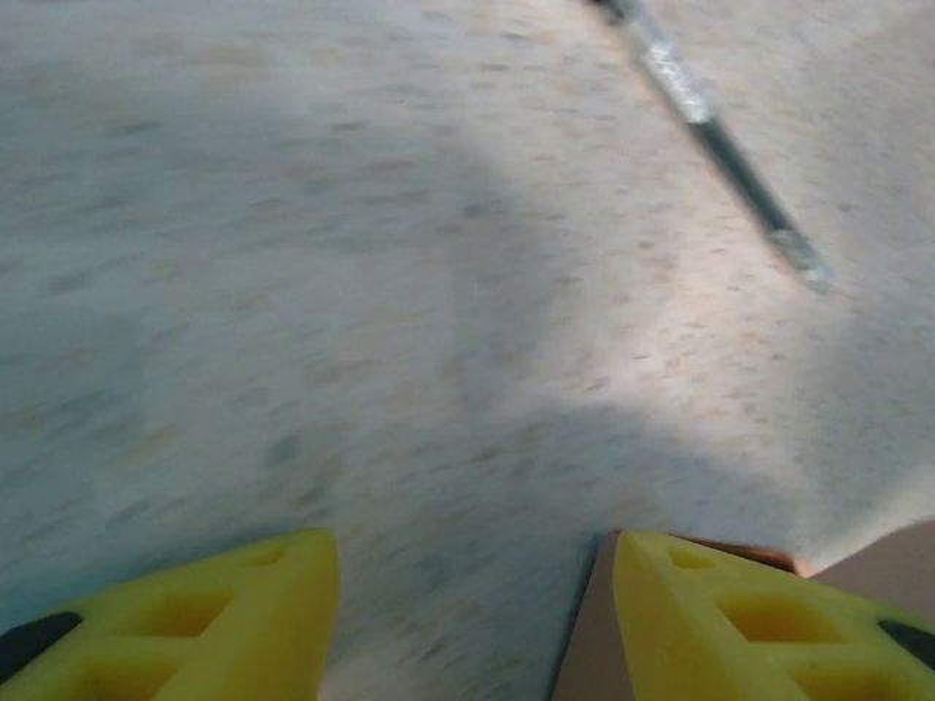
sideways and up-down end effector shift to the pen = right by 50 mm / up by 74 mm
